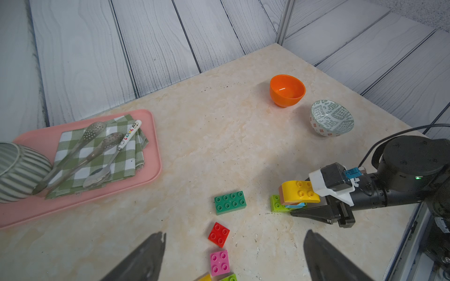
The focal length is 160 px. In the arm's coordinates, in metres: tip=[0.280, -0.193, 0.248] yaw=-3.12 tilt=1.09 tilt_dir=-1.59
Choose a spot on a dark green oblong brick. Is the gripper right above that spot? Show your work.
Dark green oblong brick: at (230, 202)
Going straight down, the gripper lands at: (219, 257)
Gap right in the picture ≈ 0.018 m
Gap up in the picture ≈ 0.090 m
Picture right, in the arm's axes = (cos(yaw), sin(yaw)) = (cos(-3.12), sin(-3.12)) = (-1.000, -0.022)
Picture up, in the arm's axes = (-sin(yaw), cos(yaw)) = (0.022, -1.000)
Move = gap right × picture right + gap up × picture up = 0.018 × (-1.000, -0.022) + 0.090 × (0.022, -1.000) = (-0.016, -0.090) m
Goal = tip + move = (0.280, -0.193) + (-0.016, -0.090) = (0.264, -0.283) m
Distance to move = √((-0.016)² + (-0.090)²) = 0.091 m
Lined up (within 0.02 m)? 0.091 ≥ 0.02, so no
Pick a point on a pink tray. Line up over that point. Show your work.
Pink tray: at (151, 158)
Going straight down, the gripper lands at: (219, 257)
Gap right in the picture ≈ -0.167 m
Gap up in the picture ≈ 0.183 m
Picture right, in the arm's axes = (cos(yaw), sin(yaw)) = (cos(-3.12), sin(-3.12)) = (-1.000, -0.022)
Picture up, in the arm's axes = (-sin(yaw), cos(yaw)) = (0.022, -1.000)
Move = gap right × picture right + gap up × picture up = -0.167 × (-1.000, -0.022) + 0.183 × (0.022, -1.000) = (0.171, -0.179) m
Goal = tip + move = (0.280, -0.193) + (0.171, -0.179) = (0.451, -0.372) m
Distance to move = √(0.171² + (-0.179)²) = 0.248 m
Lined up before moving (within 0.02 m)? 0.248 ≥ 0.02, so no
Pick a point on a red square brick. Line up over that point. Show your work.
Red square brick: at (218, 234)
Going straight down, the gripper lands at: (219, 257)
Gap right in the picture ≈ -0.002 m
Gap up in the picture ≈ 0.033 m
Picture right, in the arm's axes = (cos(yaw), sin(yaw)) = (cos(-3.12), sin(-3.12)) = (-1.000, -0.022)
Picture up, in the arm's axes = (-sin(yaw), cos(yaw)) = (0.022, -1.000)
Move = gap right × picture right + gap up × picture up = -0.002 × (-1.000, -0.022) + 0.033 × (0.022, -1.000) = (0.003, -0.033) m
Goal = tip + move = (0.280, -0.193) + (0.003, -0.033) = (0.283, -0.226) m
Distance to move = √(0.003² + (-0.033)²) = 0.033 m
Lined up before moving (within 0.02 m)? 0.033 ≥ 0.02, so no
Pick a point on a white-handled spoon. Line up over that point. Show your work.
White-handled spoon: at (129, 134)
Going straight down, the gripper lands at: (219, 257)
Gap right in the picture ≈ -0.224 m
Gap up in the picture ≈ 0.226 m
Picture right, in the arm's axes = (cos(yaw), sin(yaw)) = (cos(-3.12), sin(-3.12)) = (-1.000, -0.022)
Picture up, in the arm's axes = (-sin(yaw), cos(yaw)) = (0.022, -1.000)
Move = gap right × picture right + gap up × picture up = -0.224 × (-1.000, -0.022) + 0.226 × (0.022, -1.000) = (0.229, -0.221) m
Goal = tip + move = (0.280, -0.193) + (0.229, -0.221) = (0.509, -0.414) m
Distance to move = √(0.229² + (-0.221)²) = 0.318 m
Lined up before moving (within 0.02 m)? 0.318 ≥ 0.02, so no
